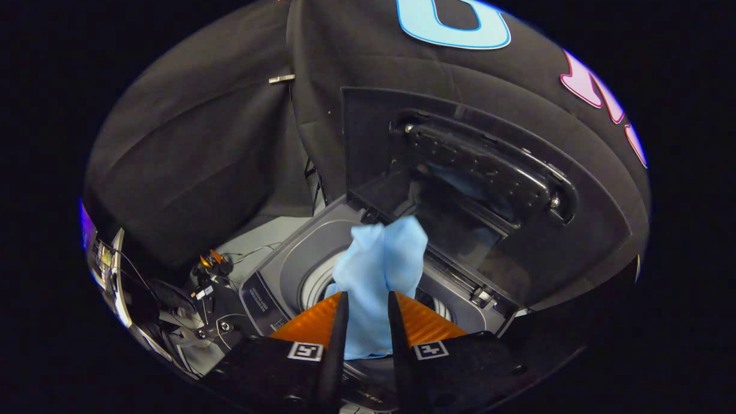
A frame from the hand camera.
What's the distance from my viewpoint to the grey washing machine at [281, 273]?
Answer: 261mm
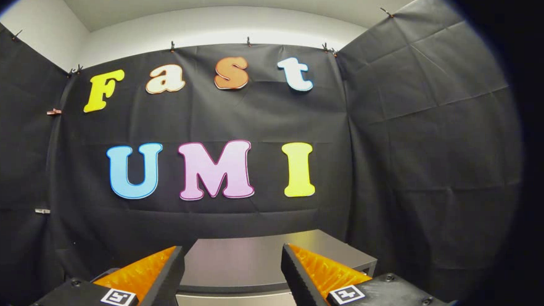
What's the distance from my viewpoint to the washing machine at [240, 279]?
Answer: 276mm
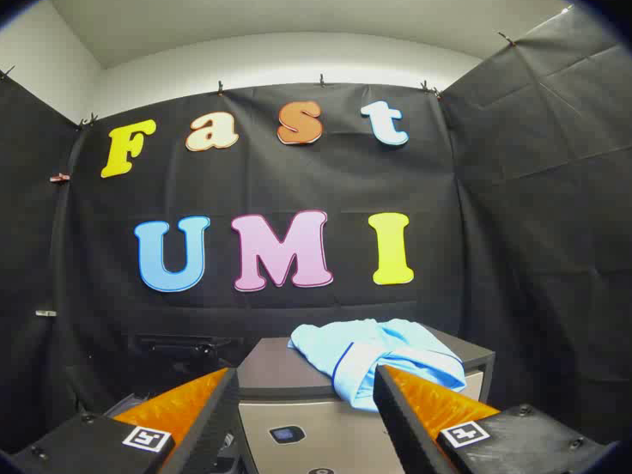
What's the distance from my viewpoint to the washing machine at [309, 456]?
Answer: 308mm
